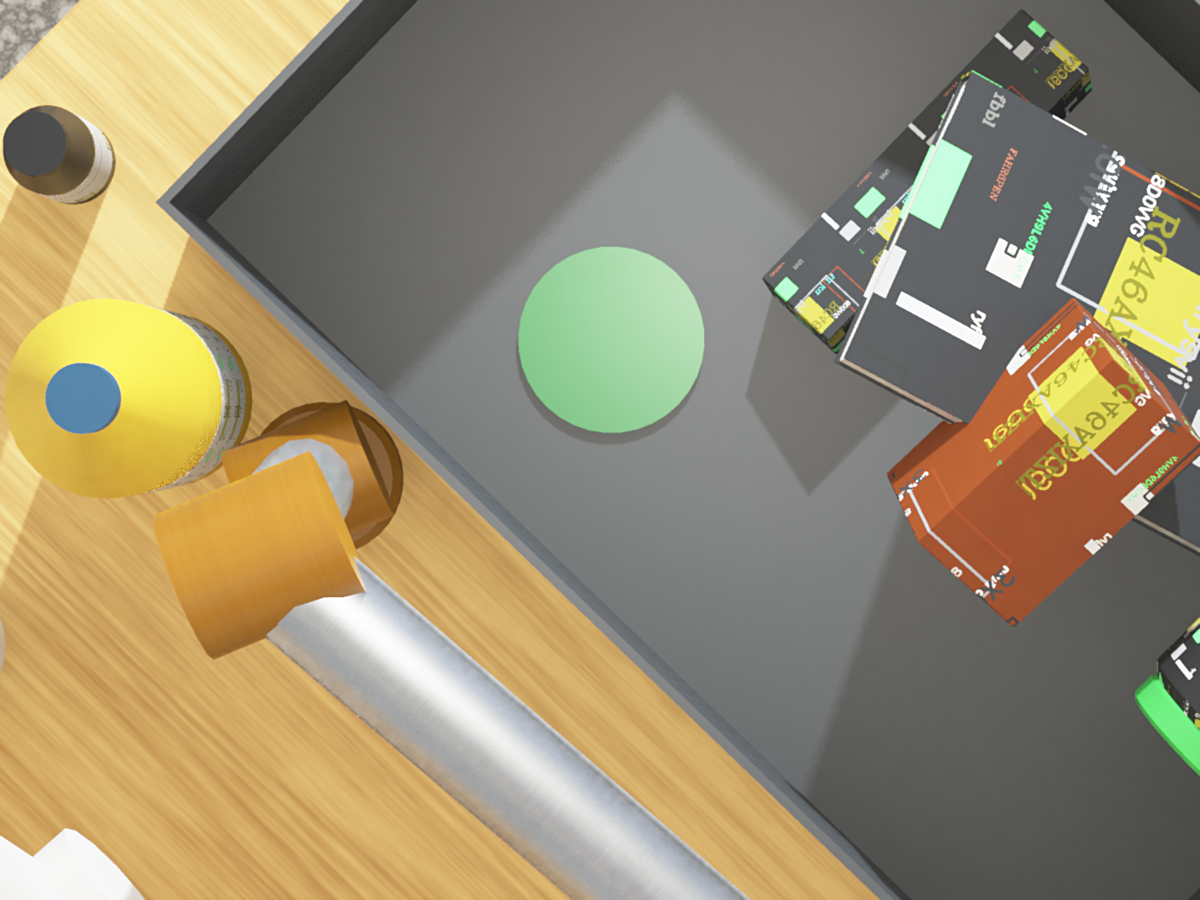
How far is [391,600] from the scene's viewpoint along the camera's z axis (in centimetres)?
140.6

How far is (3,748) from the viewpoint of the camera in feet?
6.184

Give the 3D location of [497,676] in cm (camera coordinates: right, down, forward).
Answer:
(-5.1, 11.4, 188.5)

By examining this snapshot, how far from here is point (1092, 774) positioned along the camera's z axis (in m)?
1.884

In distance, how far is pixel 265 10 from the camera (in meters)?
1.881

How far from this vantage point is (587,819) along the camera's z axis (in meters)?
1.419

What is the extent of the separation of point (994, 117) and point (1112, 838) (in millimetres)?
382

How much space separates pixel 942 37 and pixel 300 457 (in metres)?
0.595

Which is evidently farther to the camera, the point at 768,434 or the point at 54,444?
the point at 768,434

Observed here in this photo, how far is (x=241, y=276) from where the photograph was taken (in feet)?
5.620

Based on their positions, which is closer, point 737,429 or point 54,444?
point 54,444

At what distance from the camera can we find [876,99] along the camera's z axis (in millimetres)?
1880

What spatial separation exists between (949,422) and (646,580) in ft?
0.700

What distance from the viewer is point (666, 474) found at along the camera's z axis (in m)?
1.882

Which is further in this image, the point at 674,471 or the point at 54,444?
the point at 674,471

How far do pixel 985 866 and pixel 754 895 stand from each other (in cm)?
11.7

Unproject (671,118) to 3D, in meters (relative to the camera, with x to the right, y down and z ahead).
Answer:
(0.036, -0.166, 1.880)

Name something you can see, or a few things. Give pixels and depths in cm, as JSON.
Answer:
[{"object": "bottle", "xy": [58, 155], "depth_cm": 174.9}, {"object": "box", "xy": [1045, 464], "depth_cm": 168.4}]
